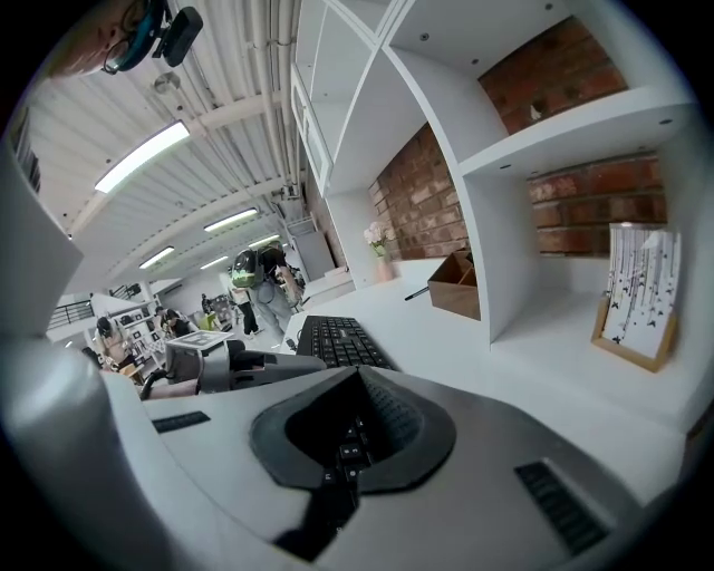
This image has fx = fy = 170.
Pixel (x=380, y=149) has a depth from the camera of 49.3 cm.
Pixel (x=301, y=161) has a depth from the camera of 235.4 cm.
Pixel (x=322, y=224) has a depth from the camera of 299.0 cm.
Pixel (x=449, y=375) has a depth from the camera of 20.3 cm.
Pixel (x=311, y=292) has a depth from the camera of 163.1 cm.
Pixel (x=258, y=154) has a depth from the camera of 210.2 cm.
